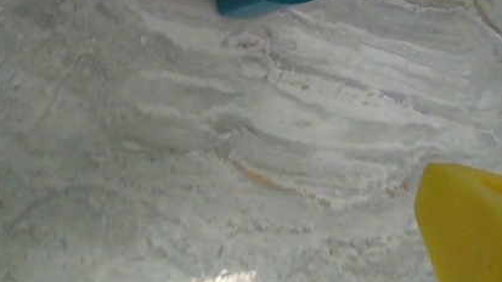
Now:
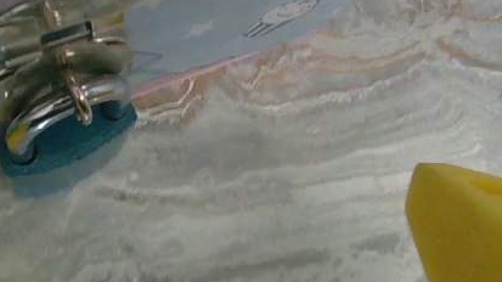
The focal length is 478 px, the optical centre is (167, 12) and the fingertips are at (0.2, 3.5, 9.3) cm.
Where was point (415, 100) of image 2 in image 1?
[446, 28]
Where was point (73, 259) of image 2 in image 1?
[239, 26]
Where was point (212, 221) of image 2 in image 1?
[315, 40]
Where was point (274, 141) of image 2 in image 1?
[361, 12]
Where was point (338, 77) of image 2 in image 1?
out of view
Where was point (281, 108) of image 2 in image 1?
out of view
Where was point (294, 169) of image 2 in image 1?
[366, 34]
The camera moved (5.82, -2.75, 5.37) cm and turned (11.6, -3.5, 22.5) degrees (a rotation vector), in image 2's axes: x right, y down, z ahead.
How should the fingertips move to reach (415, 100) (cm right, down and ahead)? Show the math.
In image 1: (446, 28)
Lens distortion: small
With the camera's turn undone = (446, 28) rotated by (-11.6, 3.5, -22.5) degrees = (490, 7)
Shift in y = 7 − 100 = -93 px
Pixels from centre = 7 − 12 = -5 px
Depth = (focal length × move down − pixels from centre × move ahead) / shift = (478 × (-2.75) − (-5) × 5.37) / (-93) = (-1314.5 − (-26.85)) / (-93) = -1287.65 / (-93) = 13.8 cm
Right of the camera = (x − centre x) × depth / focal length = (415 − 167) × 13.8 / 478 = 7.2 cm
Down from the camera = (y − centre y) × depth / focal length = (100 − 12) × 13.8 / 478 = 2.5 cm
From the fingertips = (right, down, depth) − fingertips = (7.2, 2.5, 13.8) − (0.2, 3.5, 9.3) = (7.0, -1.0, 4.5) cm
Between the fingers? no
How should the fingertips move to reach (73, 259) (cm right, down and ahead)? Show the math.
In image 1: (239, 26)
Lens distortion: small
With the camera's turn undone = (239, 26) rotated by (-11.6, 3.5, -22.5) degrees = (289, 87)
Shift in x = 289 − 73 = 216 px
Pixels from centre = 289 − 167 = 122 px
Depth = (focal length × move right − pixels from centre × move ahead) / shift = (478 × 5.82 − 122 × 5.37) / 216 = (2781.96 − 655.14) / 216 = 2126.82 / 216 = 9.8 cm
Right of the camera = (x − centre x) × depth / focal length = (73 − 167) × 9.8 / 478 = -1.9 cm
Down from the camera = (y − centre y) × depth / focal length = (259 − 12) × 9.8 / 478 = 5.1 cm
From the fingertips = (right, down, depth) − fingertips = (-1.9, 5.1, 9.8) − (0.2, 3.5, 9.3) = (-2.1, 1.6, 0.5) cm
Between the fingers? maybe
